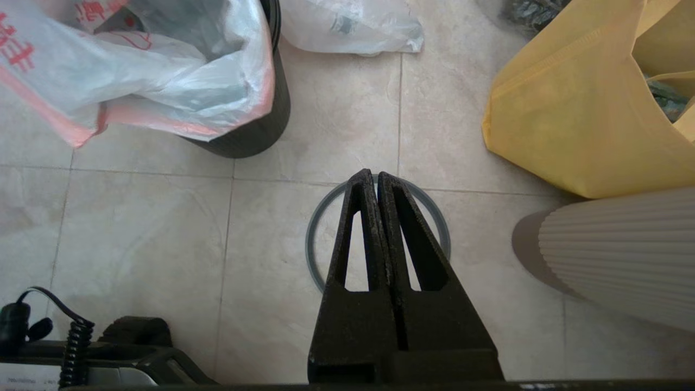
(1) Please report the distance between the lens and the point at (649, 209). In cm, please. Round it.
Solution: 36
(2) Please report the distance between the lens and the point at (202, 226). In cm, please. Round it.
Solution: 61
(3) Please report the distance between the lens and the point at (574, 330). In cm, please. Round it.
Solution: 61
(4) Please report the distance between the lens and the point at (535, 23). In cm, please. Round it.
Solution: 60
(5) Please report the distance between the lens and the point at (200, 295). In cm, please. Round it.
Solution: 60
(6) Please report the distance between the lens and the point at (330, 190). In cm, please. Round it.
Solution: 62
